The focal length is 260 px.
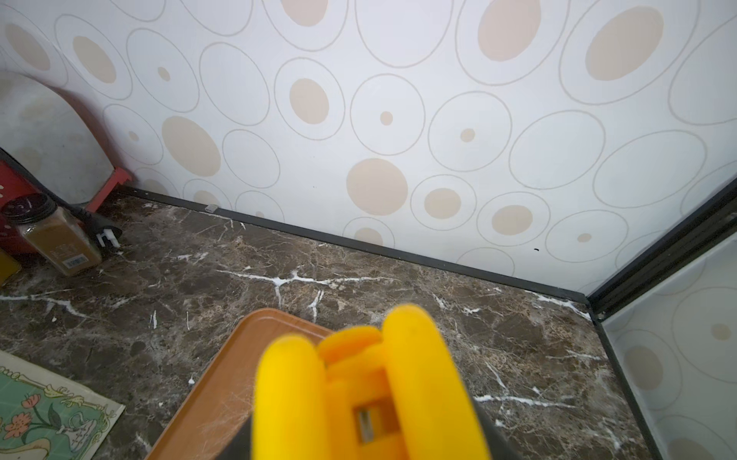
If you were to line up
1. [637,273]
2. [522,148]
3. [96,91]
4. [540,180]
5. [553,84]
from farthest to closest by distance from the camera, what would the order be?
[96,91] → [637,273] → [540,180] → [522,148] → [553,84]

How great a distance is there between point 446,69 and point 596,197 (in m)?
0.271

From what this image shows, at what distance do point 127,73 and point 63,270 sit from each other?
284 mm

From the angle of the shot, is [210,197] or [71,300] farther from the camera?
[210,197]

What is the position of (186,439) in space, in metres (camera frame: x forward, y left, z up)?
(0.261, 0.184, -0.200)

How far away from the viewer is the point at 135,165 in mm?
506

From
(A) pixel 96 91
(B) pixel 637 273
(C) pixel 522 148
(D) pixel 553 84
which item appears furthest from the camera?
(A) pixel 96 91

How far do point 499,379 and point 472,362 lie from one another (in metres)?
0.036

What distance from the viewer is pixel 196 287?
1.246 feet

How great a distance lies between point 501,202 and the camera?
0.400 m

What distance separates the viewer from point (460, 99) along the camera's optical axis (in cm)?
32.3

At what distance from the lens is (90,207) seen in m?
0.415

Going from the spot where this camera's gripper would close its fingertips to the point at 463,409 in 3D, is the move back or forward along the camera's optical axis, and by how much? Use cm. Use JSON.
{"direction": "back", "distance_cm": 4.1}

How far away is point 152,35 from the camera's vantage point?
0.350 meters

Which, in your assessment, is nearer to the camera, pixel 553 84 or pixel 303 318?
pixel 553 84

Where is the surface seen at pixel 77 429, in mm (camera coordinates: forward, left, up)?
(233, 263, -170)

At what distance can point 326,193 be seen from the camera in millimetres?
462

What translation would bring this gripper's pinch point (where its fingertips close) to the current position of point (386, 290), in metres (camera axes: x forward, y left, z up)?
(0.317, -0.030, -0.042)

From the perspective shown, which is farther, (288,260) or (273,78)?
(288,260)

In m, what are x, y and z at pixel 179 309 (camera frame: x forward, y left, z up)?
(0.356, 0.260, -0.104)

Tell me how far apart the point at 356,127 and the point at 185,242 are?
1.094 ft

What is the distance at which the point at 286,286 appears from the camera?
0.399m

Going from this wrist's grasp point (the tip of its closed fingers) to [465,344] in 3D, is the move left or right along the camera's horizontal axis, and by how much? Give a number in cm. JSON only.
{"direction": "right", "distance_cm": 13.8}

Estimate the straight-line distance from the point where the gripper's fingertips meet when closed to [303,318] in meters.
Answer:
0.294

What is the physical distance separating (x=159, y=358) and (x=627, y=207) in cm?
64.3

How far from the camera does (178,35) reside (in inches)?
13.51
